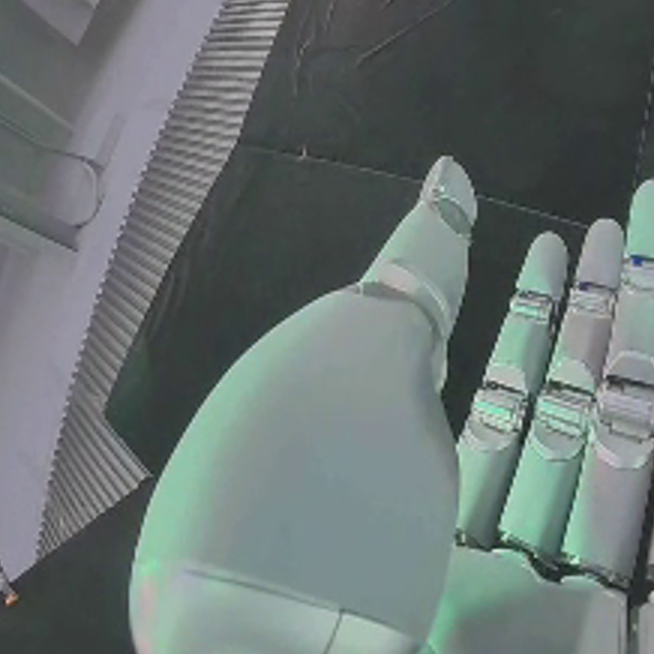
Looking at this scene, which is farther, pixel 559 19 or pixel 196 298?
pixel 196 298

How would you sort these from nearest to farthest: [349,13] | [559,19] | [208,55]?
[559,19], [349,13], [208,55]

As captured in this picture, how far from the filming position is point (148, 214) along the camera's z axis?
134.0 centimetres

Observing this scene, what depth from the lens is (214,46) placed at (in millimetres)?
1385

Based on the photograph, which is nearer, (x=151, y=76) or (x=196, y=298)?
(x=196, y=298)

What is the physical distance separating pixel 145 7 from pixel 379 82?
1.362 m

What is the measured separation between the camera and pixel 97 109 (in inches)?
60.71

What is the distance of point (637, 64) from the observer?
552mm

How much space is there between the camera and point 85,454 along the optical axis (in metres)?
1.272

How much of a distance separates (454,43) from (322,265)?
48.9cm

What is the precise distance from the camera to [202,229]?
1.057m

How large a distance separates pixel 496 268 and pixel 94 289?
4.660 ft

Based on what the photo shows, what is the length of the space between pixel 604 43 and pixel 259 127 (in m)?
0.846

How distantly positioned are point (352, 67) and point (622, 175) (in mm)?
647

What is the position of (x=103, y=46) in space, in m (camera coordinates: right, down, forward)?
(-1.057, -0.981, 1.559)

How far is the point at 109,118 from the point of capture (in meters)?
1.527

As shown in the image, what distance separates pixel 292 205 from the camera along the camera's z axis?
0.912 m

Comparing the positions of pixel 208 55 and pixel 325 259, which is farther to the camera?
pixel 208 55

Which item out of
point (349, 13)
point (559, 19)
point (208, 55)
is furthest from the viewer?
point (208, 55)

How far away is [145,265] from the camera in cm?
128.2

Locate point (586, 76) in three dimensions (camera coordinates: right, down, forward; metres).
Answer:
(0.480, -0.390, 0.606)

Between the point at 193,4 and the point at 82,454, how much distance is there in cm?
146.6

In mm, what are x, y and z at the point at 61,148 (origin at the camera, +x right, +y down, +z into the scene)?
(-1203, -604, 1565)
